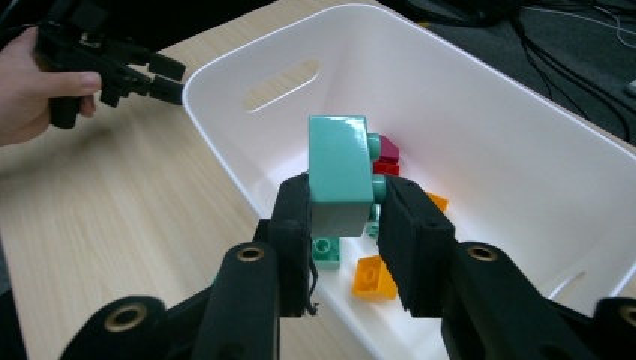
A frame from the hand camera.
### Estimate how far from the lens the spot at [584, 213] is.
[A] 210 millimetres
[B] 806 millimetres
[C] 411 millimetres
A

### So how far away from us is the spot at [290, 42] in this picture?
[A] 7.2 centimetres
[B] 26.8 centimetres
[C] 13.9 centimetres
B

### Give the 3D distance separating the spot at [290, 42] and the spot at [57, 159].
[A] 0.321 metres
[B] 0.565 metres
A

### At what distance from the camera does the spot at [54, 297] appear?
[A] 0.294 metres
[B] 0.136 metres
A

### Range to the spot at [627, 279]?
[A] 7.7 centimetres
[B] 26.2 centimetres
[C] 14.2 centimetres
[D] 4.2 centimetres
C

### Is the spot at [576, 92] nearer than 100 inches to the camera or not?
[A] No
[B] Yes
B

